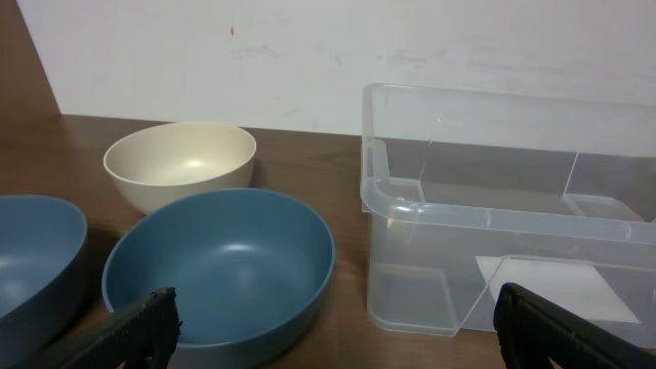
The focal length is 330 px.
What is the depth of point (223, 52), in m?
0.536
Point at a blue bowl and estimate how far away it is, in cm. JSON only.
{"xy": [236, 245], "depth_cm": 33.7}
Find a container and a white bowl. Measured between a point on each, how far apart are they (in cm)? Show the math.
Container: pixel (508, 183), depth ≈ 44.3 cm
White bowl: pixel (176, 160), depth ≈ 45.6 cm
Offset across the image ≈ 45.1 cm
Depth offset = 45.6 − 44.3 = 1.3 cm
Distance = √(offset across the image² + depth offset²) = √(45.1² + 1.3²) = 45.1 cm
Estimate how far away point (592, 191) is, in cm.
43.5
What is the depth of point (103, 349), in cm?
7.0
